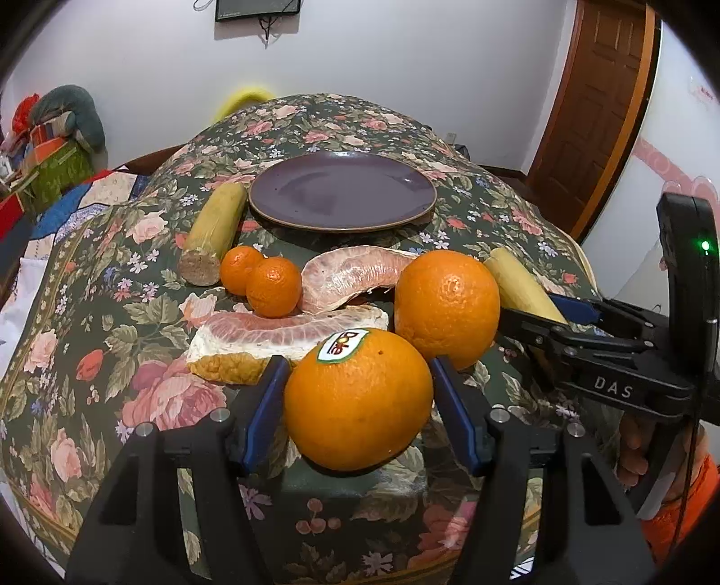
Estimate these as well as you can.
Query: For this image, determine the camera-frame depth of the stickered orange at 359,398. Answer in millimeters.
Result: 86 millimeters
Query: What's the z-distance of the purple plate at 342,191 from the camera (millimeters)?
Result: 282 millimeters
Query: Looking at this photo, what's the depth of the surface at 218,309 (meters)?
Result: 0.165 meters
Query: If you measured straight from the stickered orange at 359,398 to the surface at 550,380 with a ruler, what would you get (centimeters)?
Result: 14.0 centimeters
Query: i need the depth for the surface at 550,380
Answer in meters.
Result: 0.144 meters
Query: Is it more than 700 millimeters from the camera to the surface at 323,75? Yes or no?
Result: Yes
